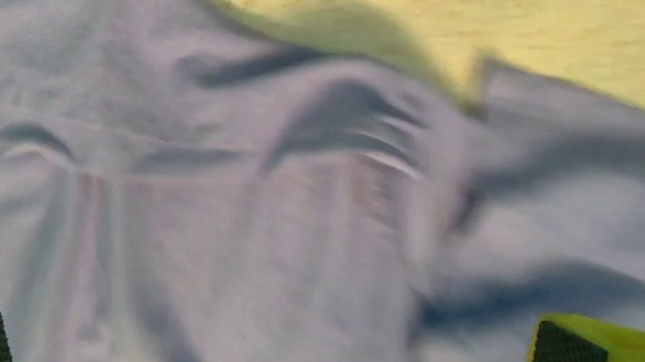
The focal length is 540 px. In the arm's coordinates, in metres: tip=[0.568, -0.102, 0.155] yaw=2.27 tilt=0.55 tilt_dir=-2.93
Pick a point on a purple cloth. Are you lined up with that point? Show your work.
Purple cloth: pixel (229, 226)
Going straight down, the gripper lands at: (172, 223)
Error right in the image ≈ 0.025 m
Error up in the image ≈ -0.001 m
Image right, in the arm's axes = (cos(yaw), sin(yaw)) = (cos(2.27), sin(2.27)) = (-0.644, 0.765)
Image up, in the arm's axes = (-sin(yaw), cos(yaw)) = (-0.765, -0.644)
Move = error right × image right + error up × image up = 0.025 × (-0.644, 0.765) + (-0.001) × (-0.765, -0.644) = (-0.015, 0.020) m
Goal = tip + move = (0.568, -0.102) + (-0.015, 0.020) = (0.553, -0.082) m
Distance to move = √((-0.015)² + 0.020²) = 0.025 m
Lined up (within 0.02 m)? 0.025 ≥ 0.02, so no
